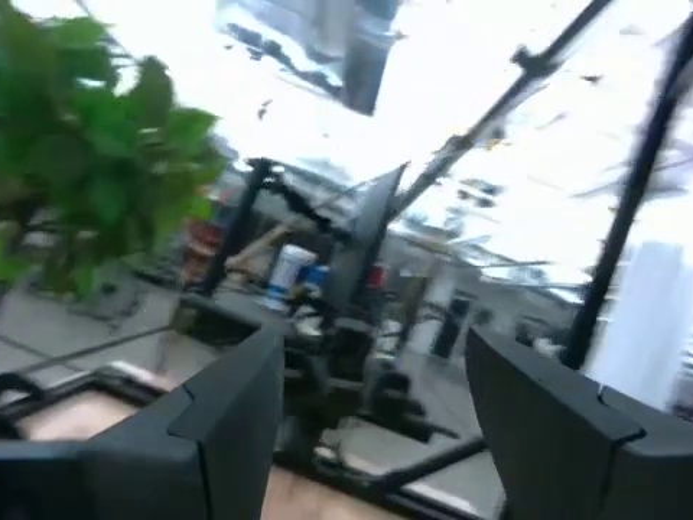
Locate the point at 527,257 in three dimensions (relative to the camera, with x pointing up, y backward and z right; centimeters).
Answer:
(2.0, -451.2, 173.0)

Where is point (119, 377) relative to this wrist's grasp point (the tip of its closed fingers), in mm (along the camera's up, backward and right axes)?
(-196, -732, -425)

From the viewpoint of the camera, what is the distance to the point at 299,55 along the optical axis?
154.39 inches

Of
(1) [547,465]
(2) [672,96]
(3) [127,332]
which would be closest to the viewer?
(1) [547,465]

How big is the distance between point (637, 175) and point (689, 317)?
107.76 inches

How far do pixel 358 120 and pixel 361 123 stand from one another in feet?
0.116

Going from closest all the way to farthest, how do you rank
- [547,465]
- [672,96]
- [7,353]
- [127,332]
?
[547,465] < [672,96] < [7,353] < [127,332]

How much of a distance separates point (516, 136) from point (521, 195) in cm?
56.7

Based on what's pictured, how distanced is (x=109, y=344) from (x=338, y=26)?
3.038m

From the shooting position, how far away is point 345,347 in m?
0.643

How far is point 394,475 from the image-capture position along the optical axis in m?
0.813

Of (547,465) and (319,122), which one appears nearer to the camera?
(547,465)

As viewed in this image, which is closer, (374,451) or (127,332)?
(374,451)

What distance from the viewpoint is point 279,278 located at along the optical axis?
1.857 meters

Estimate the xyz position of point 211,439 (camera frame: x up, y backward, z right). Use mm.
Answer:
(-24, -61, -18)

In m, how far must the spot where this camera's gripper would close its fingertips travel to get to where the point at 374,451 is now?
0.913

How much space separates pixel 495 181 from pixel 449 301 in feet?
4.030

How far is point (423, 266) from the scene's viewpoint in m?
4.612

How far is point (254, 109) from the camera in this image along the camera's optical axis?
4.043m

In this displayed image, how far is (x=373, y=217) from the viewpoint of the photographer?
1.712 metres

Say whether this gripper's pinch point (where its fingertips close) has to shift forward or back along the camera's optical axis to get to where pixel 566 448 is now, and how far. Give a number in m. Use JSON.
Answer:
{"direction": "back", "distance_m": 0.041}

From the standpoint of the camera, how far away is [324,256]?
6.083 ft

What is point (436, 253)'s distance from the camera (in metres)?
4.597

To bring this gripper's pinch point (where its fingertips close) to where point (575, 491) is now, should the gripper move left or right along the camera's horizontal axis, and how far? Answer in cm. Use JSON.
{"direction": "right", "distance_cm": 2.6}

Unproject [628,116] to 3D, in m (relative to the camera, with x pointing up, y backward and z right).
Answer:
(1.040, -3.420, 2.041)

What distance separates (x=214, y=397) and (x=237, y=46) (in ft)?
14.378

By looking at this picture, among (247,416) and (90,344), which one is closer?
(247,416)
